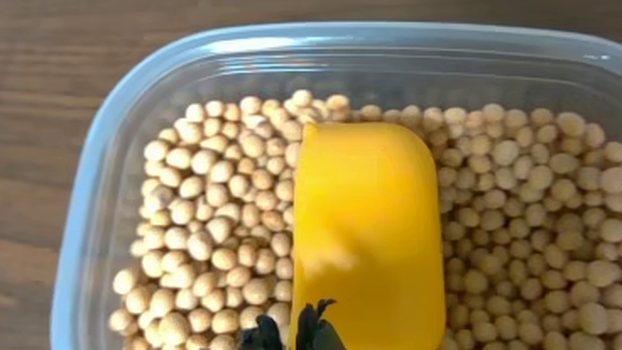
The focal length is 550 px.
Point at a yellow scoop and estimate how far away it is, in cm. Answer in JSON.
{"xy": [367, 213], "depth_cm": 13.4}
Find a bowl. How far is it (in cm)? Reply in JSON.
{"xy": [392, 63], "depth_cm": 15.3}
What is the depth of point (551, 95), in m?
0.152
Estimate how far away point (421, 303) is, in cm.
13.0
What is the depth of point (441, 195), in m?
0.160
